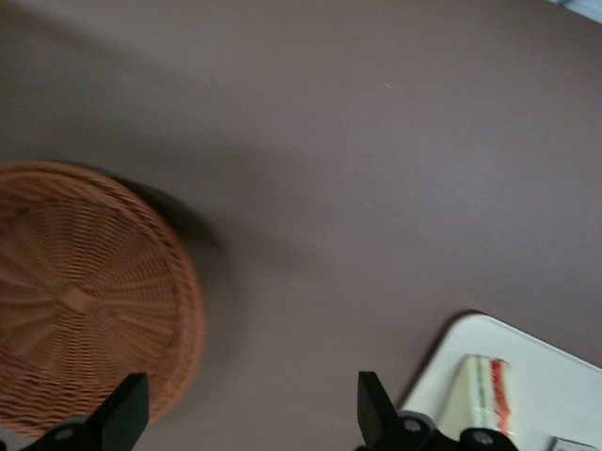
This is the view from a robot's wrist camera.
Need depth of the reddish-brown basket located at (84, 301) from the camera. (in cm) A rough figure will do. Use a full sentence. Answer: From the viewpoint of this photo, the reddish-brown basket located at (84, 301) is 39 centimetres away.
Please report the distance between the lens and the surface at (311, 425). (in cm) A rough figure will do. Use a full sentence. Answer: The camera sees the surface at (311, 425) at a depth of 43 centimetres.
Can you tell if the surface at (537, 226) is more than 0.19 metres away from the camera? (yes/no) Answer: Yes.
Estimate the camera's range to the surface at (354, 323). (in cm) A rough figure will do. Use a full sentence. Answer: From the viewpoint of this photo, the surface at (354, 323) is 40 centimetres away.
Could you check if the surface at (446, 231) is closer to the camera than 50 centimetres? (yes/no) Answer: Yes.
